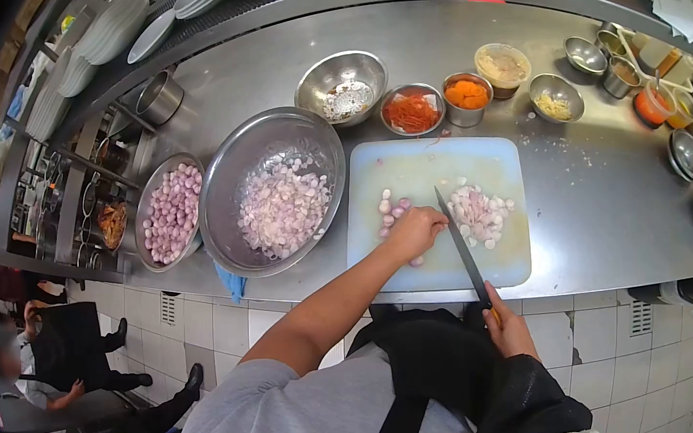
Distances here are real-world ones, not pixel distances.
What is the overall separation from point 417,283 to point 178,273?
1121mm

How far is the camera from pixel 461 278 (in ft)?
1.91

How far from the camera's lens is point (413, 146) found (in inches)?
25.61

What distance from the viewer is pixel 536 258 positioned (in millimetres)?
545

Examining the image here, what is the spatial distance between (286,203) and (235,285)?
0.791 ft

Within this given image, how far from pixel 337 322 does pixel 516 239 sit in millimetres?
397

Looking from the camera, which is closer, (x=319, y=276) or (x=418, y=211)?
(x=418, y=211)

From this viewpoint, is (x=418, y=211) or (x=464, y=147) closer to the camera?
(x=418, y=211)

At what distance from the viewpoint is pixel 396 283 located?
0.61 metres

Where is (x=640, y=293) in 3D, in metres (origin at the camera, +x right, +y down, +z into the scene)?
(1.590, 0.412, 0.993)

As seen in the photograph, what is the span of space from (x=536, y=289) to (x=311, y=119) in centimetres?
60.0

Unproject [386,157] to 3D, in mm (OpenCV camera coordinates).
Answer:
(86, -133, 661)

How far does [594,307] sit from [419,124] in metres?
1.38

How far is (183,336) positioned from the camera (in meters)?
1.69

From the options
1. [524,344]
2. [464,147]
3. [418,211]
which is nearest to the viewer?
[524,344]

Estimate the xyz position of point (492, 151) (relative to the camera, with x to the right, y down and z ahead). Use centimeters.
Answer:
(31.9, -15.3, 60.1)

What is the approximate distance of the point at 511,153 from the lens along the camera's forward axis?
1.935 ft

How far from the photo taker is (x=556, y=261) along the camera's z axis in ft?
1.75

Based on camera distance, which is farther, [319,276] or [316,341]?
[319,276]

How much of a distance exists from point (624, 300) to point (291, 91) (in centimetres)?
186.3

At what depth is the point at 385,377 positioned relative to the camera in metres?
0.23

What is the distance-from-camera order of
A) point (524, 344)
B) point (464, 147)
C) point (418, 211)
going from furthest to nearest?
point (464, 147), point (418, 211), point (524, 344)

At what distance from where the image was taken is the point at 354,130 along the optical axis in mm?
820
